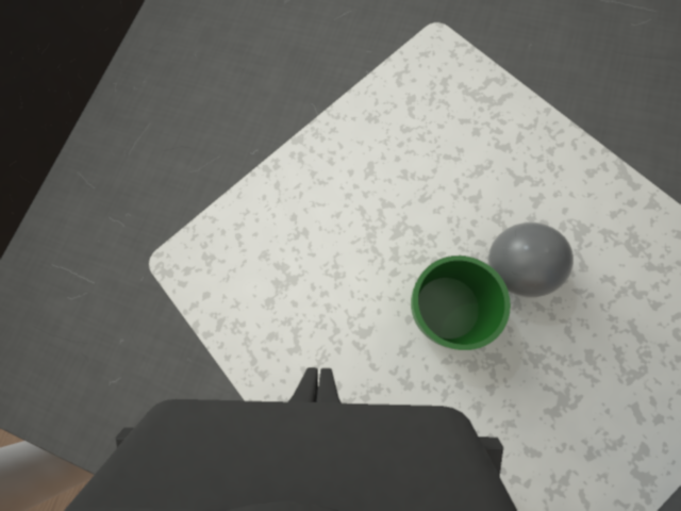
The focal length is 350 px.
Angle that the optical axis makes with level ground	75°
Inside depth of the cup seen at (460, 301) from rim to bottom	3.9 cm
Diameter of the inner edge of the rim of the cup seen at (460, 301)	4.7 cm
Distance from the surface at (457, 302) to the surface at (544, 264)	5.9 cm
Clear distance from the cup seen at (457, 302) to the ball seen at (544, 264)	0.6 cm
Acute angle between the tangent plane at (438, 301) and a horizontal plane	0°
